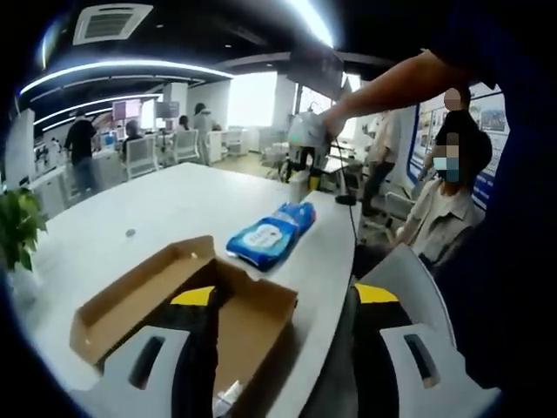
The distance between the lens and the spot at pixel <256, 212> is 0.63m.
The distance between the lens and the spot at pixel <214, 103> is 4.97m.
The distance between the lens and the spot at pixel <273, 160> is 2.67m.
The distance between the lens and the spot at pixel <412, 140> is 3.38m.
The distance between the lens and the spot at pixel <314, 273> is 0.40m.
The distance between the lens and the spot at pixel <382, 218> is 1.99m.
